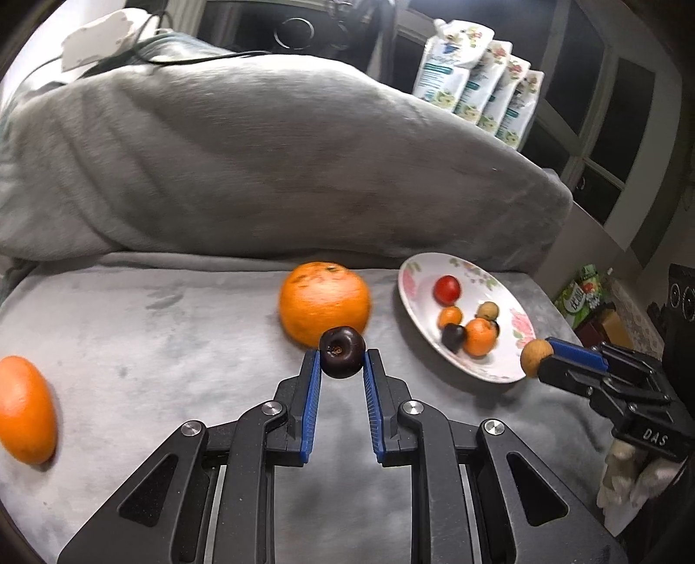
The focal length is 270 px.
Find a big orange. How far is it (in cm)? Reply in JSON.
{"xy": [322, 296], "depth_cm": 18.3}
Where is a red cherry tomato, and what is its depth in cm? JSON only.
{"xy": [447, 288], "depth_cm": 27.5}
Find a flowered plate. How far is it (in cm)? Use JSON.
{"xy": [500, 367], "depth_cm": 22.3}
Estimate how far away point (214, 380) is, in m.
0.16
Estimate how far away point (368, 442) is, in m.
0.16
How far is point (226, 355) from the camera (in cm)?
18.0
